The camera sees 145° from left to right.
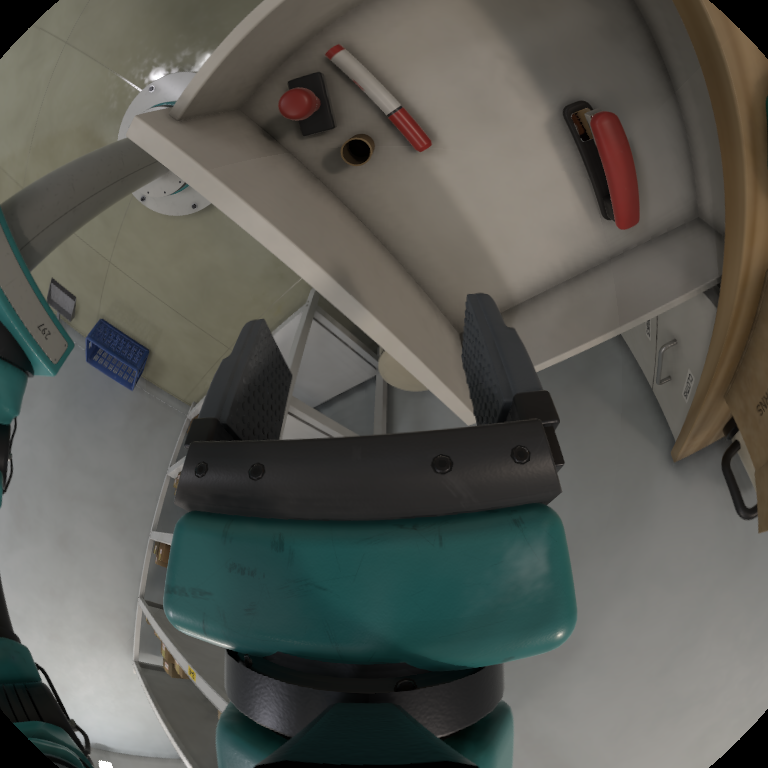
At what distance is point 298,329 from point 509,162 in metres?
0.863

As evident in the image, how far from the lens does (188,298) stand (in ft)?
3.797

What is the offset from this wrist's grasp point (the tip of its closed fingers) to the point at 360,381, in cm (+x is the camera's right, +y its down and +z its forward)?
(-10.1, 0.8, 125.4)

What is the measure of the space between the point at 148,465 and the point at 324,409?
125.3 centimetres

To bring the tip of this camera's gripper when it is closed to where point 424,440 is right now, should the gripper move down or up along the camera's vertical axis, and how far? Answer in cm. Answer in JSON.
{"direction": "down", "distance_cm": 3.2}

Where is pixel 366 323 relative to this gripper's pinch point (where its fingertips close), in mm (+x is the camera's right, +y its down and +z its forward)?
(-7, -29, 111)

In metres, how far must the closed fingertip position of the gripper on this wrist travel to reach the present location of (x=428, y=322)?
0.220

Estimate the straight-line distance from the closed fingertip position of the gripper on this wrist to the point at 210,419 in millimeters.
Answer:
73

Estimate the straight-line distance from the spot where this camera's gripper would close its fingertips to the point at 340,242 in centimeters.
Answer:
15.3

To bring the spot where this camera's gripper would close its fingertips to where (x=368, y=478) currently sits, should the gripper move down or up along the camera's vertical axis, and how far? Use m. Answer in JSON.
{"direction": "down", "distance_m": 0.040}

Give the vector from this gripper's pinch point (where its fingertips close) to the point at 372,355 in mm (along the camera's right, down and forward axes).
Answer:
(-42, -100, 1139)

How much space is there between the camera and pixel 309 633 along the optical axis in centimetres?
4.2

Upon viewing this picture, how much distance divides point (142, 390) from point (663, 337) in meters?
2.477

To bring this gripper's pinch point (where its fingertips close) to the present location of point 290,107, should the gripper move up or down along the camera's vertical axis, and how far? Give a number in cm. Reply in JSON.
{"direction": "up", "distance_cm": 18.3}

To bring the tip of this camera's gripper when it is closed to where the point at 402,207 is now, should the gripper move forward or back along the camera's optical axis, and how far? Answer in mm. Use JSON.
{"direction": "forward", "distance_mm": 156}

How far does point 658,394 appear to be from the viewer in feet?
1.671

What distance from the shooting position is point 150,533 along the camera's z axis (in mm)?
1238

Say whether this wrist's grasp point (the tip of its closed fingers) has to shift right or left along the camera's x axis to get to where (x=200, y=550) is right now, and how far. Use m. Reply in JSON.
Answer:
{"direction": "left", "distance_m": 0.035}

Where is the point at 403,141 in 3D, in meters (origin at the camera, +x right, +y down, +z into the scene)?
(0.019, -0.234, 0.227)

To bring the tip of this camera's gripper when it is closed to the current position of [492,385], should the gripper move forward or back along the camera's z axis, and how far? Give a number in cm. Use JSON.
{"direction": "back", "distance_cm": 4.1}
